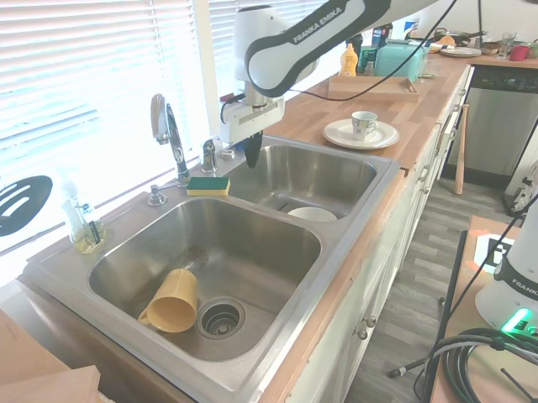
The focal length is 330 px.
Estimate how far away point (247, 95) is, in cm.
69.5
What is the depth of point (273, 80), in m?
0.56
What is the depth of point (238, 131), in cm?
71.5
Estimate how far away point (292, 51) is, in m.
0.53
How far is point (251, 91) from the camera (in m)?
0.69
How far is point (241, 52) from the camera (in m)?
0.65
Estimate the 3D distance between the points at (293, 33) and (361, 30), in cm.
10.4
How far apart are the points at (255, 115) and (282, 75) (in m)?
0.20
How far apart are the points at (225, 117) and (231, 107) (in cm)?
2.4
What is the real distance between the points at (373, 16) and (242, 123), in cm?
33.1
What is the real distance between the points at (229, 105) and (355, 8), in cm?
30.0
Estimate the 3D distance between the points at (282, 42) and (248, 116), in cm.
21.7
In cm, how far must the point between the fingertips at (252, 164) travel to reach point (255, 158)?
2.7
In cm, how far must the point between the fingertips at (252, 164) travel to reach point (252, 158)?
3.2
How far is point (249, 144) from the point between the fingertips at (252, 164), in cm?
6.8
